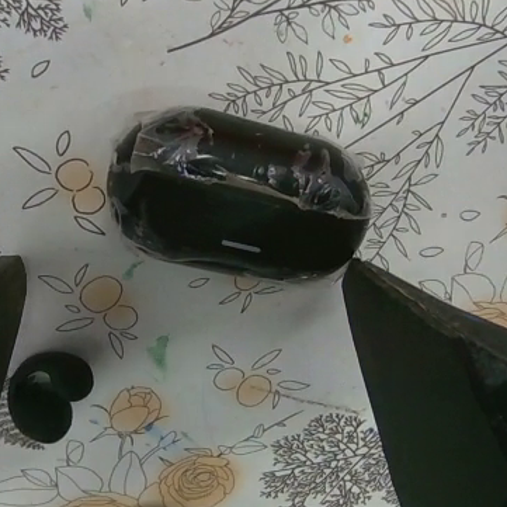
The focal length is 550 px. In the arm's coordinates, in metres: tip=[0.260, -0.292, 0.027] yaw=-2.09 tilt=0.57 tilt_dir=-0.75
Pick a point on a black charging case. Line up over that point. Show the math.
Black charging case: at (211, 190)
Where the gripper would land: (180, 258)
Offset right in the image ≈ 0.004 m
Offset up in the image ≈ 0.028 m
Image right, in the arm's axes = (cos(yaw), sin(yaw)) = (cos(-2.09), sin(-2.09)) = (-0.496, -0.868)
Image up, in the arm's axes = (-sin(yaw), cos(yaw)) = (0.868, -0.496)
Move = offset right × image right + offset up × image up = 0.004 × (-0.496, -0.868) + 0.028 × (0.868, -0.496) = (0.022, -0.017) m
New position = tip + move = (0.260, -0.292) + (0.022, -0.017) = (0.282, -0.309) m
Length of the move = √(0.022² + (-0.017)²) = 0.028 m
Lined up already (within 0.02 m)? 0.028 ≥ 0.02, so no
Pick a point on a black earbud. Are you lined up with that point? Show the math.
Black earbud: at (52, 379)
Where the gripper would land: (180, 258)
Offset right in the image ≈ -0.038 m
Offset up in the image ≈ -0.034 m
Image right, in the arm's axes = (cos(yaw), sin(yaw)) = (cos(-2.09), sin(-2.09)) = (-0.496, -0.868)
Image up, in the arm's axes = (-sin(yaw), cos(yaw)) = (0.868, -0.496)
Move = offset right × image right + offset up × image up = -0.038 × (-0.496, -0.868) + (-0.034) × (0.868, -0.496) = (-0.011, 0.050) m
New position = tip + move = (0.260, -0.292) + (-0.011, 0.050) = (0.249, -0.242) m
Length of the move = √((-0.011)² + 0.050²) = 0.051 m
Lined up (within 0.02 m)? 0.051 ≥ 0.02, so no
